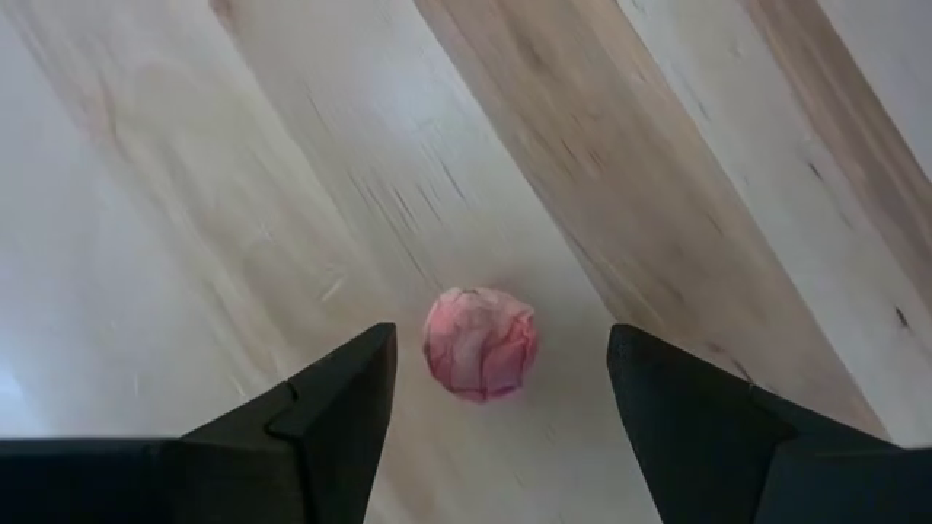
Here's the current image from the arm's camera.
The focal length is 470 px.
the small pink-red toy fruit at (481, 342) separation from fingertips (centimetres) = 1.3
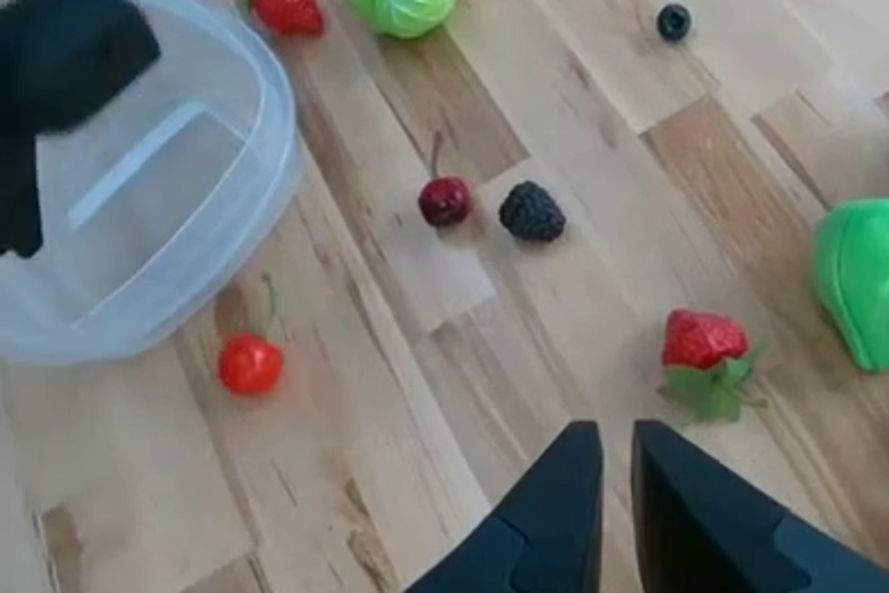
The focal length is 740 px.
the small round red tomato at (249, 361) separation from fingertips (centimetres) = 23.6
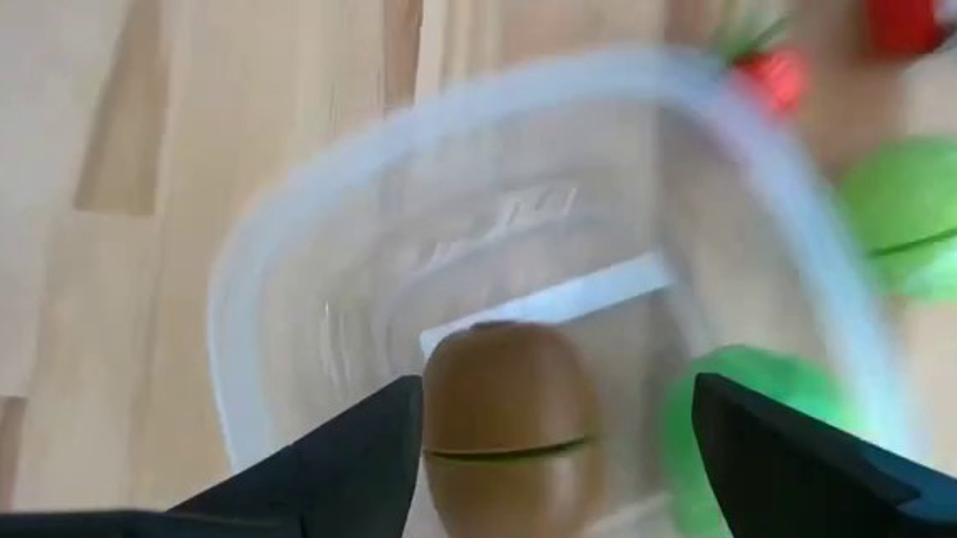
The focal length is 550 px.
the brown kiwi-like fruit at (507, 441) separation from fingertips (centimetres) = 3.2
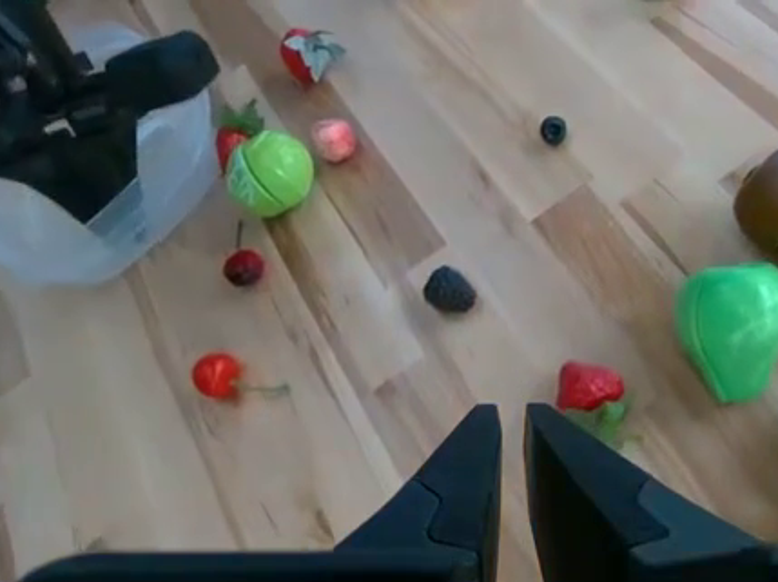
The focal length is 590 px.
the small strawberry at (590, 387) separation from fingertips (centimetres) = 16.0
